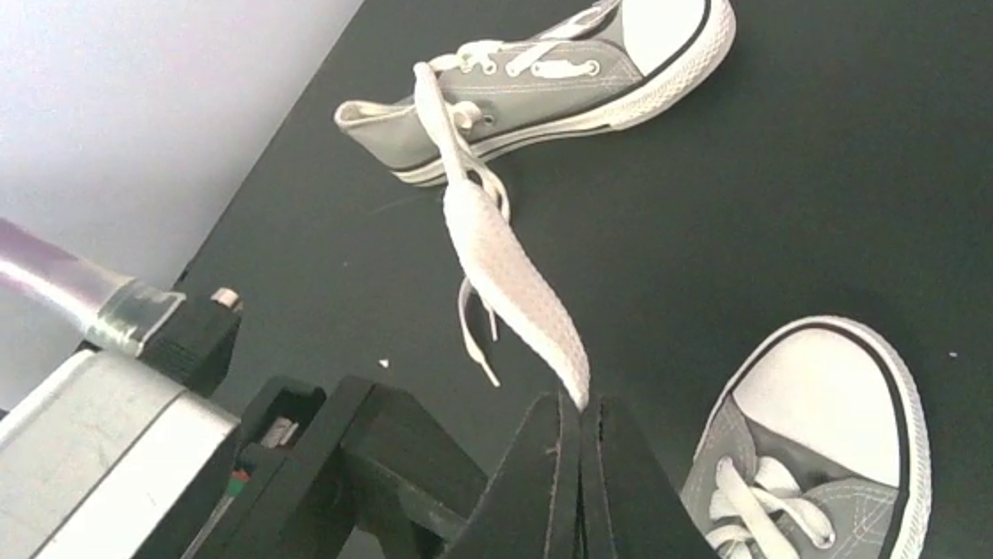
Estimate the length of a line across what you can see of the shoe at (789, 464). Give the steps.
True size ≈ 9.0 cm
Endpoints: (694, 464), (930, 464)
Size in the image = 930 − 694 = 236 px
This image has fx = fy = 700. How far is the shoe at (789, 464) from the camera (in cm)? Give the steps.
Distance = focal length × true size ÷ size in the image = 700 × 9.0 ÷ 236 = 26.7 cm
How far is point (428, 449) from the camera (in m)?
0.163
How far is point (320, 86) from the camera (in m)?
0.609
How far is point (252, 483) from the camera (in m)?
0.150
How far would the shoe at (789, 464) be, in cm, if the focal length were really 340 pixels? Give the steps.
Distance = focal length × true size ÷ size in the image = 340 × 9.0 ÷ 236 = 13.0 cm
